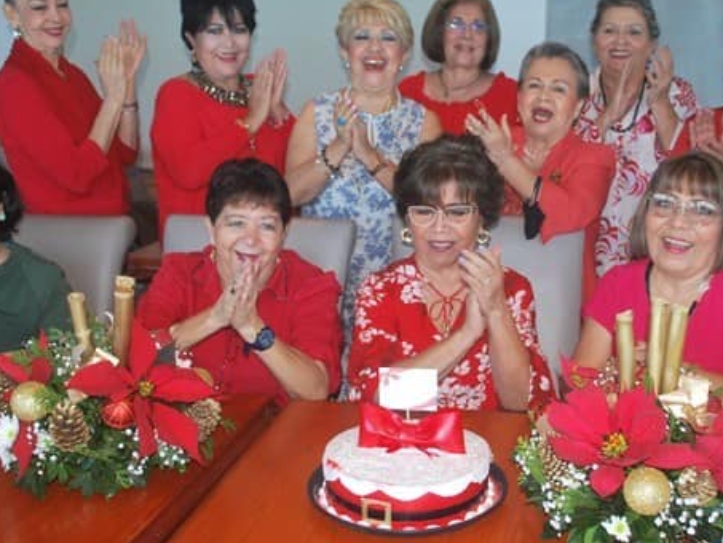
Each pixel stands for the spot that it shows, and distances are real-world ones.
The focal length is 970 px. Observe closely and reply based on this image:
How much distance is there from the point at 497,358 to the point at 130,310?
0.81 meters

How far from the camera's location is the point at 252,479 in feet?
5.48

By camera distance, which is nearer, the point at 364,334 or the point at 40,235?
the point at 364,334

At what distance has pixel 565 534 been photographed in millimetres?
1420

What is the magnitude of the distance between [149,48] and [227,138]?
2.51m

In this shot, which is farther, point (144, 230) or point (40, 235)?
point (144, 230)

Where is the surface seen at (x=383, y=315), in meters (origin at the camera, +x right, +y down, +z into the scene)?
(0.05, 0.10, 2.23)

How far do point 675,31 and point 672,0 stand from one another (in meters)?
0.14

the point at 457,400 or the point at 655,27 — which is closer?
the point at 457,400

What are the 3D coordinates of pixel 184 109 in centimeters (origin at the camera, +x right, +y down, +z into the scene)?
(-53, -49, 297)

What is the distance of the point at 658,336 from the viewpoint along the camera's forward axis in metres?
1.42

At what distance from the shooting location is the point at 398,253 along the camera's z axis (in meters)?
2.59

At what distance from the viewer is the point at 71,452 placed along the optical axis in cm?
159

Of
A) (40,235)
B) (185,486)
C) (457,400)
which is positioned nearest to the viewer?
(185,486)

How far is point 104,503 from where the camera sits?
158cm

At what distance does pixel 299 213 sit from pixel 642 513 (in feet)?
6.04

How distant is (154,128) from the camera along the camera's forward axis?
119 inches

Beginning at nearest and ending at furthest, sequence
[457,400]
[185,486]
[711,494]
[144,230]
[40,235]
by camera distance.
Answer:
[711,494] < [185,486] < [457,400] < [40,235] < [144,230]

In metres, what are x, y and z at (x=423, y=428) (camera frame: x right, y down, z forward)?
(0.10, 0.26, 1.57)

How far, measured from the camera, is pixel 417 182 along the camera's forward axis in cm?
222

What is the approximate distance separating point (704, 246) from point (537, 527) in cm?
84

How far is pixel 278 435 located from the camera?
6.07 ft

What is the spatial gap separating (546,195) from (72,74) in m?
1.65
